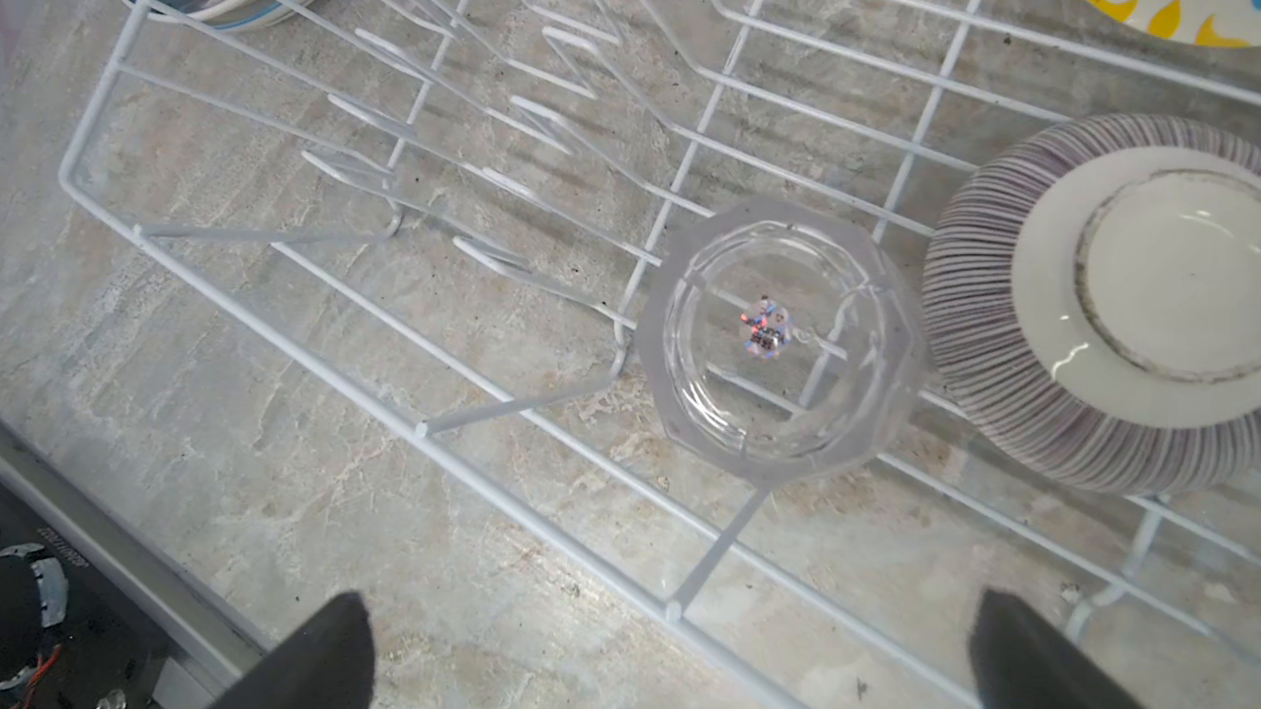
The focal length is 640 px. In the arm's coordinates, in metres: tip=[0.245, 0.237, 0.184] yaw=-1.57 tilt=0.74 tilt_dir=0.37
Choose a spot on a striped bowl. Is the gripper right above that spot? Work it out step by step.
Striped bowl: pixel (1136, 306)
Where the gripper would land: (799, 491)
Gap right in the image ≈ 0.094 m
Gap up in the image ≈ 0.053 m
Image right, in the arm's axes = (cos(yaw), sin(yaw)) = (cos(-1.57), sin(-1.57)) = (0.001, -1.000)
Image up, in the arm's axes = (-sin(yaw), cos(yaw)) = (1.000, 0.001)
Move = gap right × image right + gap up × image up = 0.094 × (0.001, -1.000) + 0.053 × (1.000, 0.001) = (0.053, -0.094) m
New position = tip + move = (0.245, 0.237) + (0.053, -0.094) = (0.298, 0.143) m
Length of the move = √(0.053² + (-0.094)²) = 0.108 m
Lined up (within 0.02 m)? 0.108 ≥ 0.02, so no
